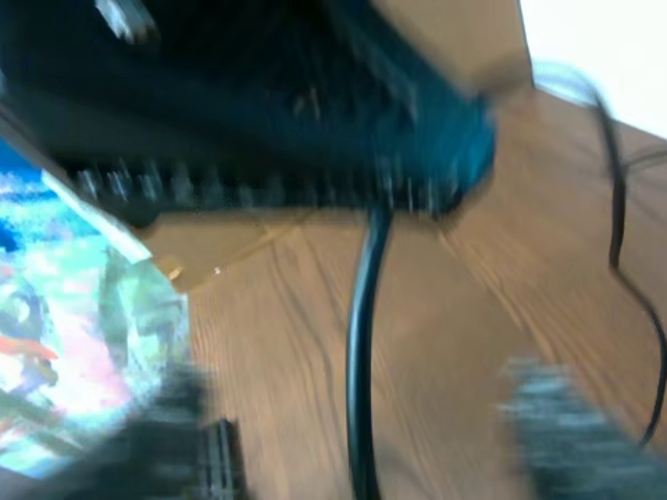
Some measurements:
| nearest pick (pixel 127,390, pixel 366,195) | Pixel 366,195. |
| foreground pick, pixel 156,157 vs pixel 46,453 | Pixel 156,157. |
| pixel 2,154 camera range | 69.7 centimeters. |
